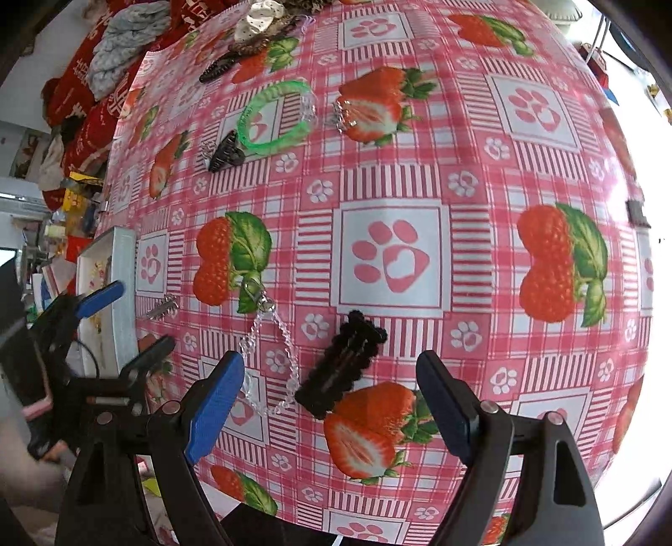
**Which is farther out, the black fuzzy hair clip seen at [341, 364] or the box seen at [122, 294]?**
the box

**How far back is point [299, 433] relative to point [522, 233], as seen by the camera?**
1.9 in

**How far away does the pink strawberry-and-paw oilcloth seen at [390, 251] sit from the point where this was shot?**
6.1 in

